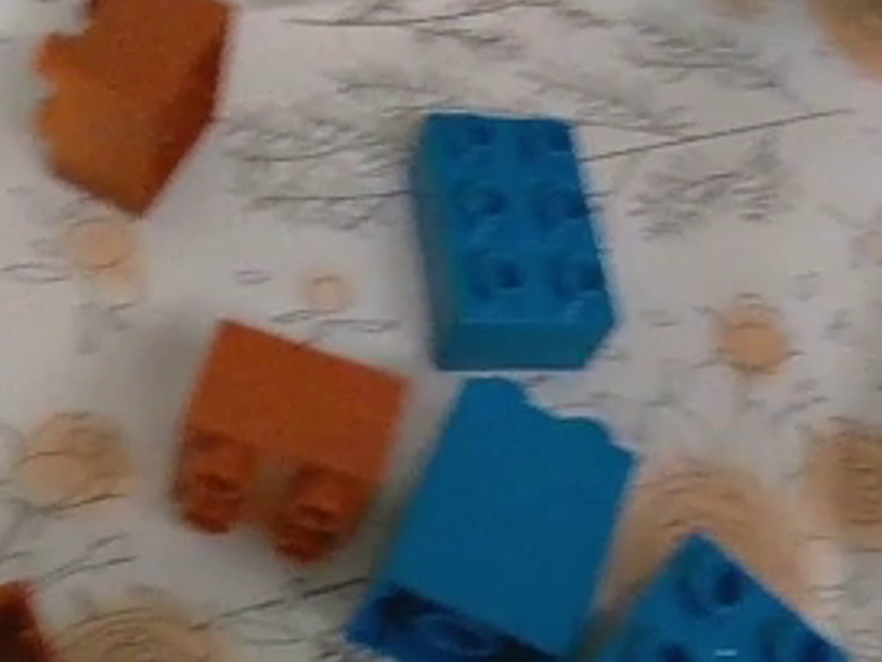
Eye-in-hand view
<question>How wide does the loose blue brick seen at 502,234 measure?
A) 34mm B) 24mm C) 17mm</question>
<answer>A) 34mm</answer>
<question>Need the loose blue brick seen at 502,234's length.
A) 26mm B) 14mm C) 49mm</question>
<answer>C) 49mm</answer>
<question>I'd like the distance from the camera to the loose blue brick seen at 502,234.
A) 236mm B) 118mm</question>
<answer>A) 236mm</answer>
